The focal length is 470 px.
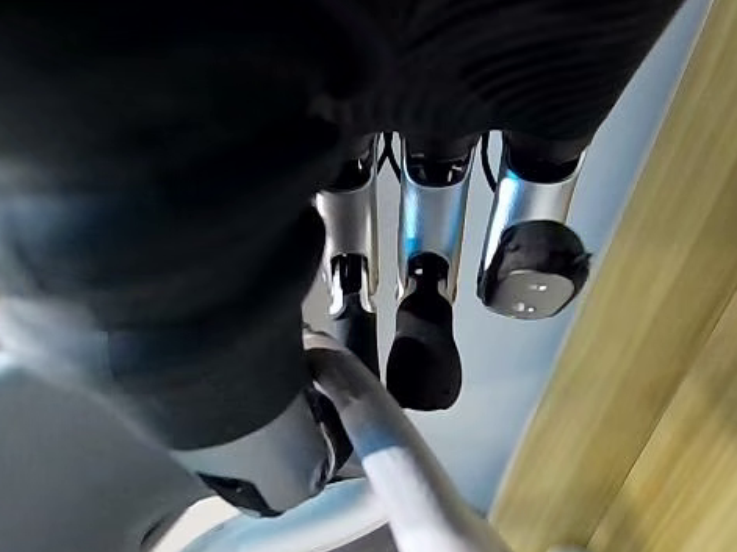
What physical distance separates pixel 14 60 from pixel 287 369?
0.048 m

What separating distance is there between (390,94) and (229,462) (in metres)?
0.057

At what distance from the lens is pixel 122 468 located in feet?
0.354

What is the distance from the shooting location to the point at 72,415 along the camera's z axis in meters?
0.104

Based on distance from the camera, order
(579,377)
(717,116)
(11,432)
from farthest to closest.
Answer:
(579,377), (717,116), (11,432)

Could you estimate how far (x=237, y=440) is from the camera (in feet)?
0.226

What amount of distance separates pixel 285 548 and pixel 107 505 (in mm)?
46

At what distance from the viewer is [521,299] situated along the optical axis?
125 mm

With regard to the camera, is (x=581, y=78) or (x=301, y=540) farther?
(x=301, y=540)

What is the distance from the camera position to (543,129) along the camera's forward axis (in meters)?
0.077

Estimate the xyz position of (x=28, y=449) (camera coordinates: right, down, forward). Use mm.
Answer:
(-76, 39, 105)

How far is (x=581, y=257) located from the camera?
12.3cm

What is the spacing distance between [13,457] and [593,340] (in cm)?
27.7

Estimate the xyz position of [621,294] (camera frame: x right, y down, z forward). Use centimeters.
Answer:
(14.6, 1.1, 26.7)

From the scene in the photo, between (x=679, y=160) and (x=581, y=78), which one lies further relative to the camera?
(x=679, y=160)

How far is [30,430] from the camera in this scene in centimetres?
10.5

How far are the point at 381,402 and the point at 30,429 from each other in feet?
0.267

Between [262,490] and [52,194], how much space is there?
0.168 feet

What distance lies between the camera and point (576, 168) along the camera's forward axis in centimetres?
11.2

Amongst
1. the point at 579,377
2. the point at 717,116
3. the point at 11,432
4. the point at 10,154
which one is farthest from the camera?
the point at 579,377

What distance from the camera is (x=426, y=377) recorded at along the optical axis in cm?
12.1

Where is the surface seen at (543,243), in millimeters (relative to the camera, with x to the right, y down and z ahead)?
(43, -8, 116)
